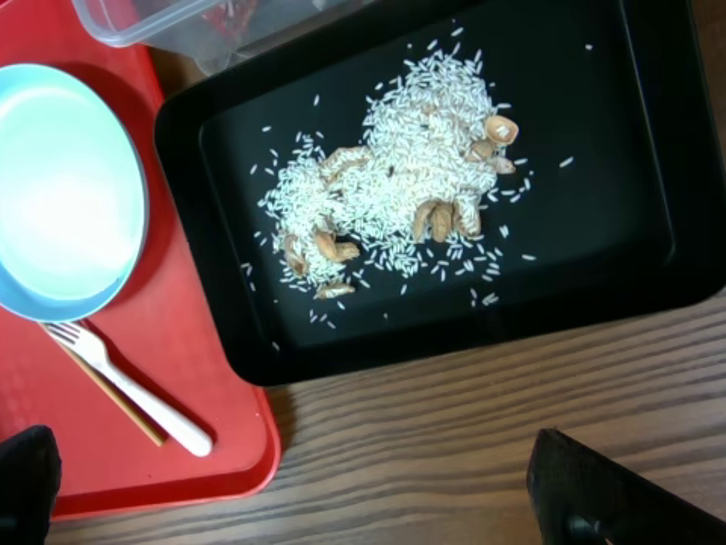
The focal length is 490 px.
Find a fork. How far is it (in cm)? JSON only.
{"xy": [67, 332], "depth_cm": 38.7}
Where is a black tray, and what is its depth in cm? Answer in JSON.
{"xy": [622, 220], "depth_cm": 26.5}
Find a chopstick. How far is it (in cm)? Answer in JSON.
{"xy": [144, 426], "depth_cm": 38.1}
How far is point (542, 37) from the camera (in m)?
0.26
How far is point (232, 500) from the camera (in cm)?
36.0
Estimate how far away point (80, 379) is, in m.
0.40
